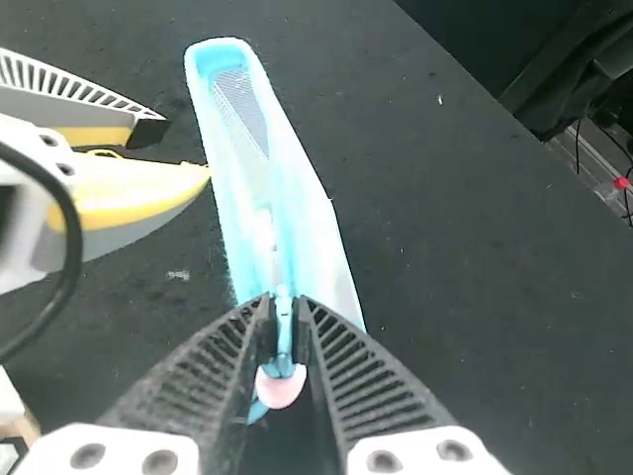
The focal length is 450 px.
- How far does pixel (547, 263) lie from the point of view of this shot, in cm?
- Roughly 38 centimeters from the viewpoint.
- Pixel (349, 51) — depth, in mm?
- Estimated at 443 millimeters.
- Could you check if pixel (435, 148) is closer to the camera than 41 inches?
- yes
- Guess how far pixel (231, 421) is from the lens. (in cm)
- About 9 centimeters.
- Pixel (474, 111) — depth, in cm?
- Pixel (474, 111) sits about 44 centimeters away.
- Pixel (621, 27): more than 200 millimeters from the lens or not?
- yes
